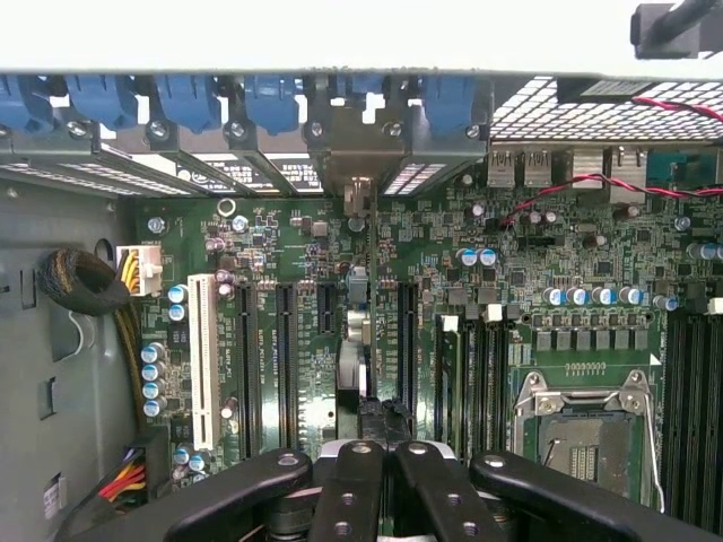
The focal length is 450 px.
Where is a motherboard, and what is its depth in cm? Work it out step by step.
Pixel: (513, 330)
Opposite edges: (142, 312), (668, 335)
Size in pixels = sqrt((668 - 142)^2 + (335 - 312)^2) = 527 px
Real size: about 27.4 cm
Depth = focal length * real size / size in pixels = 450 * 27.4 / 527 = 23.4 cm
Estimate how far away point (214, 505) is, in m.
0.08
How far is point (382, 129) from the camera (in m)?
0.12
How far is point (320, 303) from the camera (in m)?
0.23
